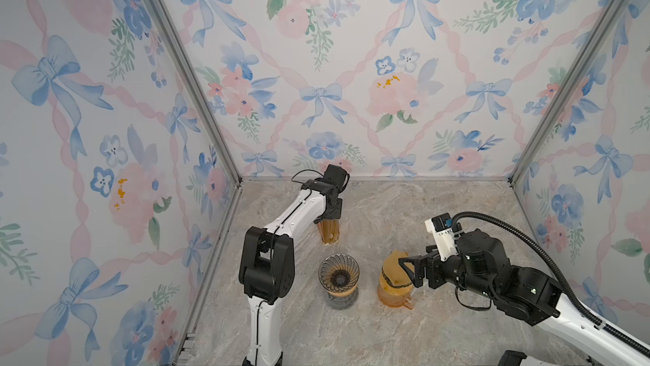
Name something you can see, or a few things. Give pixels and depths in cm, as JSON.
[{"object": "orange glass carafe", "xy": [396, 300], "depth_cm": 90.0}]
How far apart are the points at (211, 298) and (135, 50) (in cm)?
70.6
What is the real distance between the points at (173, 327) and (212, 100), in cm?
73.9
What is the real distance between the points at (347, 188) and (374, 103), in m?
0.363
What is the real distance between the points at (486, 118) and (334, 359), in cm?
96.0
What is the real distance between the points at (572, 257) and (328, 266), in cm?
79.2
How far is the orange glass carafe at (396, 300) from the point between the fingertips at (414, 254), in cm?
27.4
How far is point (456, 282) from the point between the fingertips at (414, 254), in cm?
13.9
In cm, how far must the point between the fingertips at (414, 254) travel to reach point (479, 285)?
18.9
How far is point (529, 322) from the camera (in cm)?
48.5
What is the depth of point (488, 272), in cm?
50.0
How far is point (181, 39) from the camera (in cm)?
85.4
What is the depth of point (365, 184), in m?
1.230
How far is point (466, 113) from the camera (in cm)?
105.9
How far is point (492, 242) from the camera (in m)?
0.489
